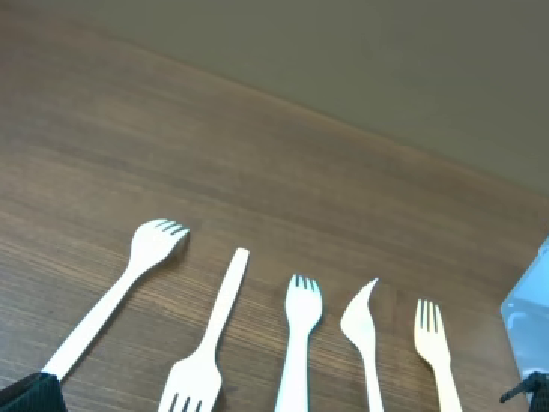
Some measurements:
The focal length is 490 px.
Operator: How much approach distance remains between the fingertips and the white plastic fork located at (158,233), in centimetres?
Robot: 22.7cm
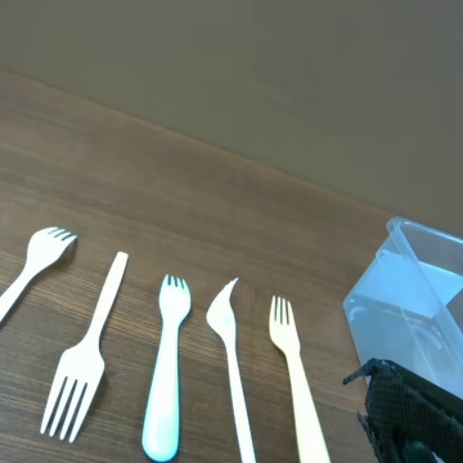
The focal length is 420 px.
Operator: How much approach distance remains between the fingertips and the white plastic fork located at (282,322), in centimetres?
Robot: 21.8cm
